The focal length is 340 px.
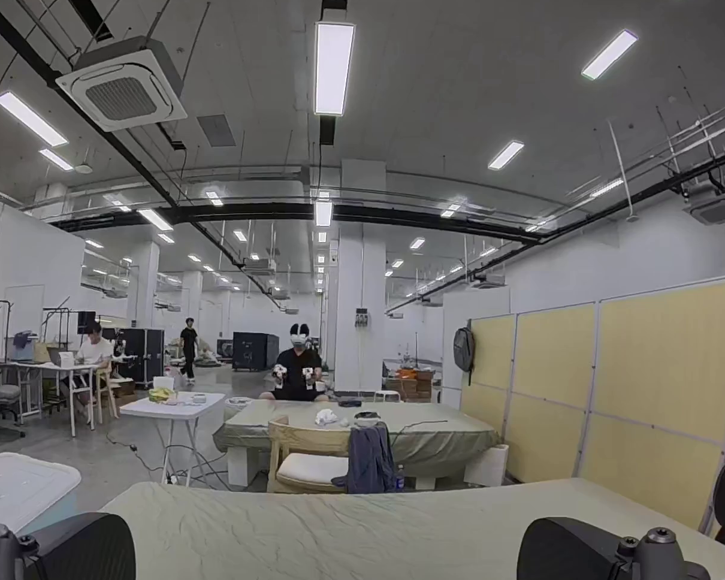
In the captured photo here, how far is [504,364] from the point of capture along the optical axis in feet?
9.365

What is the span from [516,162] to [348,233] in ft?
13.695

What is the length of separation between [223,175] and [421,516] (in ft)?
25.427

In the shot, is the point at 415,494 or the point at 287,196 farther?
the point at 287,196

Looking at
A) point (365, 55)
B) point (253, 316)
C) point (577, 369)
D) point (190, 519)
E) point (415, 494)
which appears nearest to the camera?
point (190, 519)

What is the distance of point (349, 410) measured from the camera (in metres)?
2.804

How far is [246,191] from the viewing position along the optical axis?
7.388 meters

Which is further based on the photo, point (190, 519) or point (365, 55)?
point (365, 55)

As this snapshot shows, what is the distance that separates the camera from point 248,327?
875.4 cm

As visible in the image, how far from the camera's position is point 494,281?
10357mm

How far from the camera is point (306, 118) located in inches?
234.50

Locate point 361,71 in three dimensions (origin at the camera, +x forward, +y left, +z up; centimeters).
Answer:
(481.1, -5.4, 351.2)

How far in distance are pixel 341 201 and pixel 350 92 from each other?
8.581 feet

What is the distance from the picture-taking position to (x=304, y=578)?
61.0 centimetres

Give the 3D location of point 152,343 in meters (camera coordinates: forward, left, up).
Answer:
(6.192, 4.394, -0.984)

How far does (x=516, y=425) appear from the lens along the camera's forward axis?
2.468m

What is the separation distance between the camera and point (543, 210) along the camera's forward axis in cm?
873.1

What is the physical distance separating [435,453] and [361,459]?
1.116 meters

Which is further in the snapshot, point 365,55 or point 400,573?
point 365,55

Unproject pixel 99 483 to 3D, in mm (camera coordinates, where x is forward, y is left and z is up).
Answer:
(1679, 1911, -1337)

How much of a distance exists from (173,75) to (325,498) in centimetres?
361.0

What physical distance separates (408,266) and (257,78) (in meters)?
6.305

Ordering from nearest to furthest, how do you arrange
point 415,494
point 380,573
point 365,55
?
point 380,573 < point 415,494 < point 365,55
